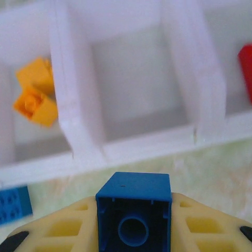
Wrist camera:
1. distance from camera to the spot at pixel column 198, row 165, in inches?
8.9
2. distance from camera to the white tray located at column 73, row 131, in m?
0.182
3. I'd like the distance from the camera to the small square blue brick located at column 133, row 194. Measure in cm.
8.0
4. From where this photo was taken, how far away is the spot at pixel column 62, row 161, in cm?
20.9
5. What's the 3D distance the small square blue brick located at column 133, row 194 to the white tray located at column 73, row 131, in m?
0.115
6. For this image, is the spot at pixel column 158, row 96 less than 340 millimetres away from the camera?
yes
